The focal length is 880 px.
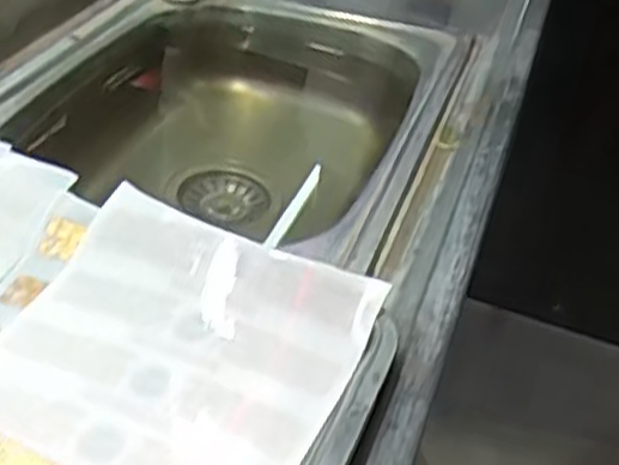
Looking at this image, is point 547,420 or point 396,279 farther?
point 547,420

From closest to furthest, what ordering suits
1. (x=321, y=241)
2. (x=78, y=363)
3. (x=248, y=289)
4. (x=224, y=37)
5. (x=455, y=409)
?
(x=78, y=363) < (x=248, y=289) < (x=321, y=241) < (x=224, y=37) < (x=455, y=409)

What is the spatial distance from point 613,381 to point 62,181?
916 millimetres

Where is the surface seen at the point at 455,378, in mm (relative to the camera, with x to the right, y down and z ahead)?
(201, 201, 1237)

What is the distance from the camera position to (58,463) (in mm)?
409

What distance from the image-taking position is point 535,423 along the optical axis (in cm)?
125.3

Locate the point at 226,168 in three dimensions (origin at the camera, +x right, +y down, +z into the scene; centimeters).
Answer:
(-7.5, -5.8, 79.6)

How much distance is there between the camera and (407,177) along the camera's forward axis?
2.202 ft

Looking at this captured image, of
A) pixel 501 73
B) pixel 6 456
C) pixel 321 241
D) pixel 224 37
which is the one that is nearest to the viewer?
pixel 6 456

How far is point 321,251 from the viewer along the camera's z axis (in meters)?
0.574

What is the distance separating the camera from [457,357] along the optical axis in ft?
4.051

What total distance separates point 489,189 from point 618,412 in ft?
2.343

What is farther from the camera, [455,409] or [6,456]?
[455,409]

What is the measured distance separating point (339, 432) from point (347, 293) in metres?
0.104

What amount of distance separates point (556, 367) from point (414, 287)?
75.5cm

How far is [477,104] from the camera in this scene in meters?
0.781

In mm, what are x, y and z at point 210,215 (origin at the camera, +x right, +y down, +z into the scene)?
(-88, -15, 779)

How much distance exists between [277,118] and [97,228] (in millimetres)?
394

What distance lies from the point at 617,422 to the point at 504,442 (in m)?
0.155

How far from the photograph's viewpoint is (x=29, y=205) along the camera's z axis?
564 mm

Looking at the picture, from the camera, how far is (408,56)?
0.912m

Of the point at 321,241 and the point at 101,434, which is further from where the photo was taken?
the point at 321,241

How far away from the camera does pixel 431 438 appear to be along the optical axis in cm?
121.6
